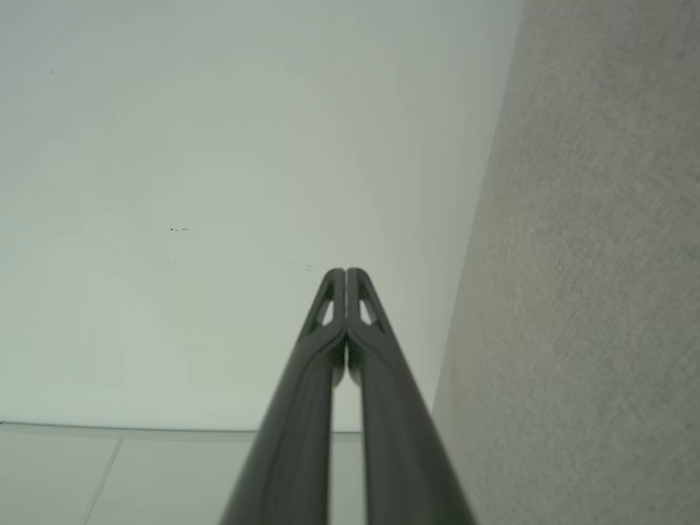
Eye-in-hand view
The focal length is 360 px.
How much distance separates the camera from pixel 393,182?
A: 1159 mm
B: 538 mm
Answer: B
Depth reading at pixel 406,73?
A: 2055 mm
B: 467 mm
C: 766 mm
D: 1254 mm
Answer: B
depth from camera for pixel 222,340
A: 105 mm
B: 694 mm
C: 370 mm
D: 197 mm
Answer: B
